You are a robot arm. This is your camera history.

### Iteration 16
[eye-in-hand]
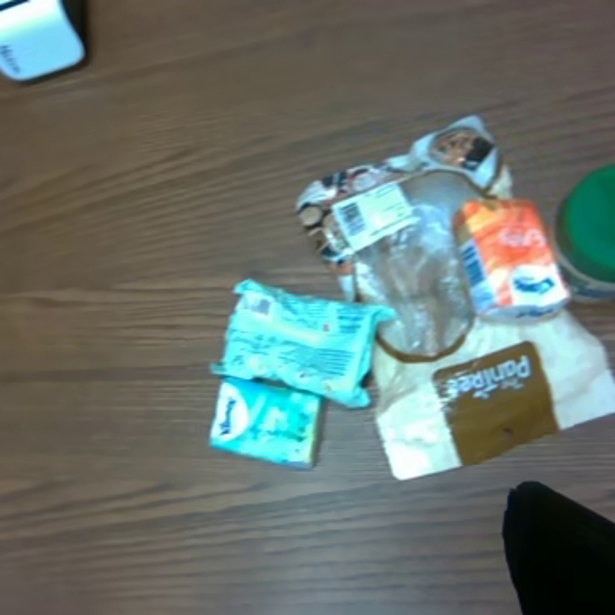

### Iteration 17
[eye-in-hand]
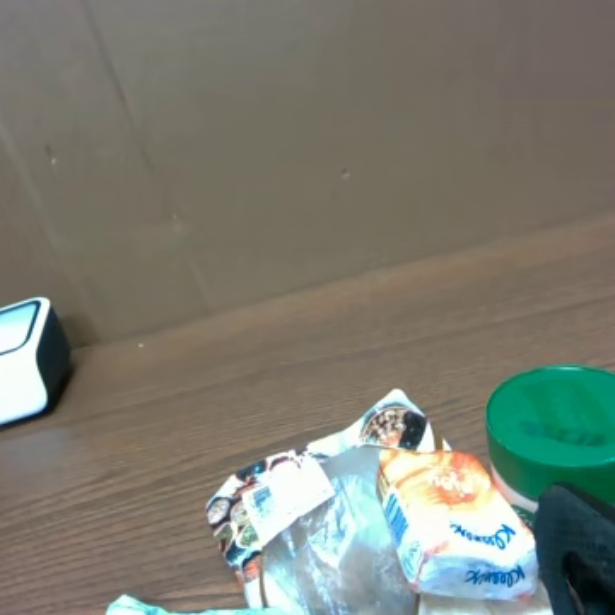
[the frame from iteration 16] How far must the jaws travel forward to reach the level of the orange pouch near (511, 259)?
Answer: Something like 25.1 centimeters.
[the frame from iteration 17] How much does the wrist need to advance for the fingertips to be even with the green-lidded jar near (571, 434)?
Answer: 10.9 centimeters or so.
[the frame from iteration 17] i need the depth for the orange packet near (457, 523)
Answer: It's about 23.2 centimeters away.
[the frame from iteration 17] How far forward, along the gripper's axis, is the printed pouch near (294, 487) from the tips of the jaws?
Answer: About 16.9 centimeters.
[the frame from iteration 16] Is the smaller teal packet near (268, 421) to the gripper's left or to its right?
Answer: My answer: right.
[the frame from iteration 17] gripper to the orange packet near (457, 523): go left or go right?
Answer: Should be right.
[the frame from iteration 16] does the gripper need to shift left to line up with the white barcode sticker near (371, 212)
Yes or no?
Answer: no
